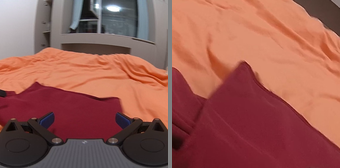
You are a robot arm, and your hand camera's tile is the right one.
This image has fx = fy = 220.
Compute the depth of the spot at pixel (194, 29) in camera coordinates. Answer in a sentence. In this image, the depth of the spot at pixel (194, 29) is roughly 40.7 centimeters.
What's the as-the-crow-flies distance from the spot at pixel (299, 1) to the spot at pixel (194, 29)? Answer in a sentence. Taking depth into account, the spot at pixel (299, 1) and the spot at pixel (194, 29) are 155.3 centimeters apart.
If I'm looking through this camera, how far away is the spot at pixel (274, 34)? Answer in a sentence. The distance between the lens and the spot at pixel (274, 34) is 69.2 centimeters.
